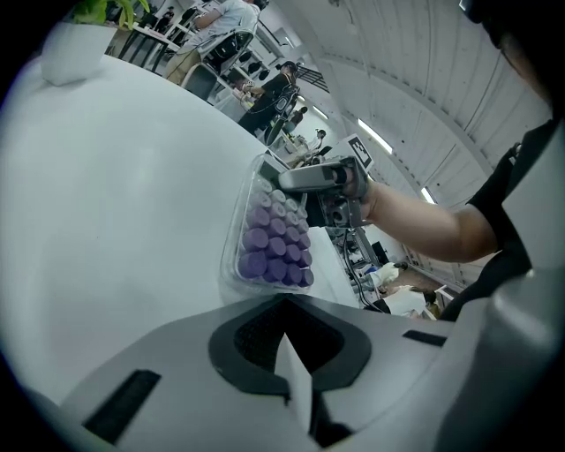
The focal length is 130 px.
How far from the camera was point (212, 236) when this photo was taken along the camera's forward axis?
10.8 cm

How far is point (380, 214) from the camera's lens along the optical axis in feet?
0.765

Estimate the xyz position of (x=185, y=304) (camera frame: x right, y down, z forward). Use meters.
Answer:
(-0.062, 0.050, 0.066)

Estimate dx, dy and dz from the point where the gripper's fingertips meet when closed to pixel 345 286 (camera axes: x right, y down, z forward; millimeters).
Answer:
(185, 132, 254)

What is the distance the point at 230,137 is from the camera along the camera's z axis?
0.765 feet

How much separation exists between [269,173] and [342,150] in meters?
0.128

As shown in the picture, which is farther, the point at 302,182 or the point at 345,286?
the point at 345,286

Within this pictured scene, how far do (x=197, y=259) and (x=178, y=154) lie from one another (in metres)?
0.117

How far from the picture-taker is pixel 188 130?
138 millimetres

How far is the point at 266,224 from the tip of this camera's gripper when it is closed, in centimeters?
5.9

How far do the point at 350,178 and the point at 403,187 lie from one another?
4463 millimetres

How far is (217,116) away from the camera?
22.8 cm

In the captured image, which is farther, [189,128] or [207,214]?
[189,128]

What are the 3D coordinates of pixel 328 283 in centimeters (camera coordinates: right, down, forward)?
(10.7, 13.4, 28.4)

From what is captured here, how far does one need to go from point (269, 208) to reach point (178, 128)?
6.58 inches

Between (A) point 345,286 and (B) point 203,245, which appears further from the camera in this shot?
(A) point 345,286

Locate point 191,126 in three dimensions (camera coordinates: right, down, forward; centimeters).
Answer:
(-13.5, -14.7, 14.6)

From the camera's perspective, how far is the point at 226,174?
0.546 feet

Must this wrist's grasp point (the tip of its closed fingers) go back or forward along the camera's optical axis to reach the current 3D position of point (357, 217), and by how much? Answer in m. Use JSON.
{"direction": "forward", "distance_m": 0.087}

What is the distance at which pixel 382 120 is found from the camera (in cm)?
212.5

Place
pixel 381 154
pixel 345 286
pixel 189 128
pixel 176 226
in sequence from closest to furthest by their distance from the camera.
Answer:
pixel 176 226, pixel 189 128, pixel 345 286, pixel 381 154

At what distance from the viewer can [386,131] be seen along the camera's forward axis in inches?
90.07

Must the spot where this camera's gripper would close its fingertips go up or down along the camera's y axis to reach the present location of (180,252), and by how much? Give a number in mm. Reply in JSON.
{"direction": "up", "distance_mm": 34}

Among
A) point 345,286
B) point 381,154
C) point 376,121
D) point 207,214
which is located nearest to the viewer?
point 207,214

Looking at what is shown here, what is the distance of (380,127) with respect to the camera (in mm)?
2408

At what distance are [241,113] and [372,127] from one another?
11.165ft

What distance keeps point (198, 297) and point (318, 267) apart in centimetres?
25.0
